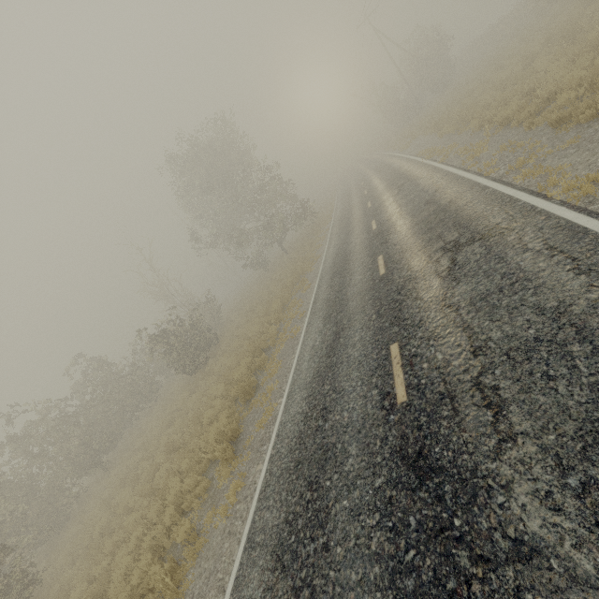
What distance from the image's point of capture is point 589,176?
576cm

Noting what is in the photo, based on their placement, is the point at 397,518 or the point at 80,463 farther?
the point at 80,463

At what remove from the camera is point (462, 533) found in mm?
2947

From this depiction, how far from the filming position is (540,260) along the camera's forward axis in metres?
4.85

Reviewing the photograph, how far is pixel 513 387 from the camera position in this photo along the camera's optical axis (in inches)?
143

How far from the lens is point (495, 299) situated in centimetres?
491

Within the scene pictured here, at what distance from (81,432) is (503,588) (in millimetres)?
24220

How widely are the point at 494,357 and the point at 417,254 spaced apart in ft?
15.2

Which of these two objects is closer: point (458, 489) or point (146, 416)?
point (458, 489)

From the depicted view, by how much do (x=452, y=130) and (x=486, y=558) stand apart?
19.1 meters

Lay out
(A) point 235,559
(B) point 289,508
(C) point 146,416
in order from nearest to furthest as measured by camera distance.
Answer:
(B) point 289,508
(A) point 235,559
(C) point 146,416

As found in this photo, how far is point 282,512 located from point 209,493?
151 inches

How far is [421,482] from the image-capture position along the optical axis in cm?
360

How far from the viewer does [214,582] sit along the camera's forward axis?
540 centimetres

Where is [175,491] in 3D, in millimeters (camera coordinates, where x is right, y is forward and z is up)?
(-3565, 8609, -5529)

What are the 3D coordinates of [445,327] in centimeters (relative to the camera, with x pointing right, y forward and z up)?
(258, 528, -49)

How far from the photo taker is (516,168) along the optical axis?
817cm

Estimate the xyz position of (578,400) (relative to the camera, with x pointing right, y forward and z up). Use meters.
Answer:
(2.85, 3.06, -1.03)

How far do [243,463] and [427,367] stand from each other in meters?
5.45

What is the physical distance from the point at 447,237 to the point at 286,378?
6117mm

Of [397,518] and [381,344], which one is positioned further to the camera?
[381,344]

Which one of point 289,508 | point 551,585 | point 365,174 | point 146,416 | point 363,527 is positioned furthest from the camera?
point 365,174

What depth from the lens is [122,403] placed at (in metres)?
23.5
